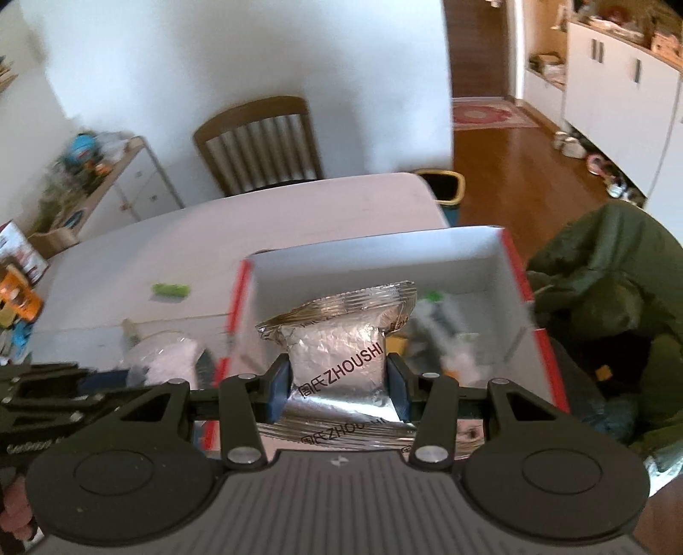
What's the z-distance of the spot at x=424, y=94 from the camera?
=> 1.05 metres
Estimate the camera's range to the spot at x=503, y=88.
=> 2.25 metres
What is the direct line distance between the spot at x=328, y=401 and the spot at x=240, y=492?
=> 0.09 metres
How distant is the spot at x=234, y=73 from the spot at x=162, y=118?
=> 0.37 metres
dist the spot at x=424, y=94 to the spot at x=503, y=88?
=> 2.00 metres
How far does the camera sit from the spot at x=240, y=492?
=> 0.05 metres
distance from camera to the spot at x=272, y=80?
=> 1.00 metres
